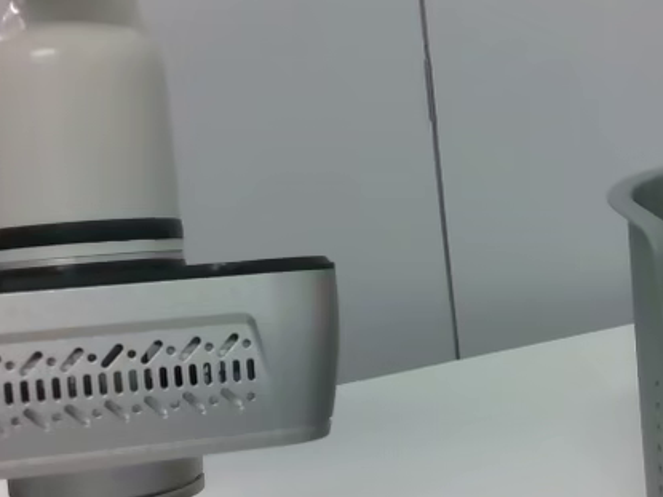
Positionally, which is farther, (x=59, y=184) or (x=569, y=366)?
(x=569, y=366)

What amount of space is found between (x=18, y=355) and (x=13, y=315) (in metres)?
0.010

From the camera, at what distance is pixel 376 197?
748 millimetres

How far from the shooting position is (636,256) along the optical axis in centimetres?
38.6

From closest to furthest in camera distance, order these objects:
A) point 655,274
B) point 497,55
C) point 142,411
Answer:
point 142,411 < point 655,274 < point 497,55

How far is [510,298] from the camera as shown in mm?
782

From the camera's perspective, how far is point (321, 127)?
2.386 ft

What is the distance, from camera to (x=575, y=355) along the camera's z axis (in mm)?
687

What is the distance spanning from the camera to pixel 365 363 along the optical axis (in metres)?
0.794

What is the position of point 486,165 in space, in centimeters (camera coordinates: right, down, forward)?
(11.9, -6.4, 74.4)

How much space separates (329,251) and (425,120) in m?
0.126

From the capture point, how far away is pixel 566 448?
0.572 meters

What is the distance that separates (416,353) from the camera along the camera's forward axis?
0.793 metres

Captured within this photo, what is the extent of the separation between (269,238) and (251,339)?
498 millimetres

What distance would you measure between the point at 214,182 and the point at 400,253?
15.4cm

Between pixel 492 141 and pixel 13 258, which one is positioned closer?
pixel 13 258

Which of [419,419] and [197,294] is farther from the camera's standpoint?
[419,419]

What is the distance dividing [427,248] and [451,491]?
0.841ft

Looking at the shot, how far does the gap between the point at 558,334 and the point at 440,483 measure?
27.5 centimetres

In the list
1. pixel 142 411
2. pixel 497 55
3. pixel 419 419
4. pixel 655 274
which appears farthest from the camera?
pixel 497 55

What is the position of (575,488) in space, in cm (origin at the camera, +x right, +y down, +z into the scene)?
(13.6, 13.4, 53.3)

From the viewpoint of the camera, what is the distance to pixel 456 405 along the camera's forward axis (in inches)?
25.35

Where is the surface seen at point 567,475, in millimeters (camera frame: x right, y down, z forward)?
(135, 130, 546)
